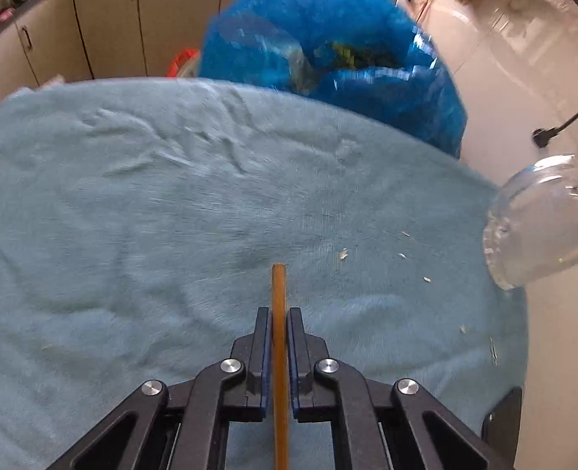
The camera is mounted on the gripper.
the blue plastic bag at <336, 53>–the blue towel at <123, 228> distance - 46.4 cm
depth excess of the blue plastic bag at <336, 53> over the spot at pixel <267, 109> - 20.0 cm
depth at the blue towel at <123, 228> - 12.8 cm
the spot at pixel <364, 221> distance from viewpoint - 17.2 cm
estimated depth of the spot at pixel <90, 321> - 10.4 cm
